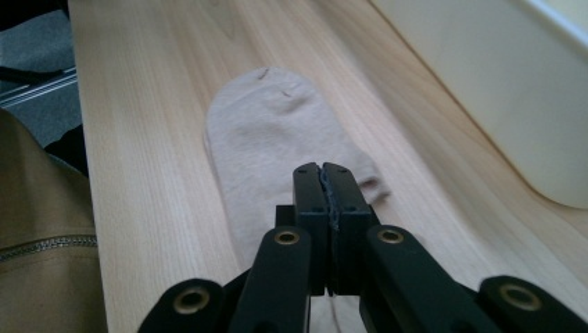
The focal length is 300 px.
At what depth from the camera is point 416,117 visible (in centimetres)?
19.0

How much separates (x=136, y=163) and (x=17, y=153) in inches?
3.63

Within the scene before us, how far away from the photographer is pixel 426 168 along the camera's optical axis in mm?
173

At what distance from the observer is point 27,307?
0.164 m

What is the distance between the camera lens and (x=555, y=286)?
14.0cm

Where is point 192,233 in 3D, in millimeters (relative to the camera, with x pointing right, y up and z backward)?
(-57, -38, -168)

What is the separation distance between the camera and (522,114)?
144 millimetres

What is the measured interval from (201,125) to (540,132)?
0.617ft

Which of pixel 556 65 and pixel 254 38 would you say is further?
pixel 254 38

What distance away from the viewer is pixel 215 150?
192 mm

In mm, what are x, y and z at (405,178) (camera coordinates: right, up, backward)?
(64, -7, -172)

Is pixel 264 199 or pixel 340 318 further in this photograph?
pixel 264 199

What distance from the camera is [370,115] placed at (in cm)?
19.4

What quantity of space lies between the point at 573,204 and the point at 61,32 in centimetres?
161.4

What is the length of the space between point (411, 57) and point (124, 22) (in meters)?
0.244

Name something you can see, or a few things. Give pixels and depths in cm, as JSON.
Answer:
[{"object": "beige ankle sock", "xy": [265, 132], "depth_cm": 19.4}]

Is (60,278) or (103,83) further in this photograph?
(103,83)

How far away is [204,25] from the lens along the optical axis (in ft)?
0.827
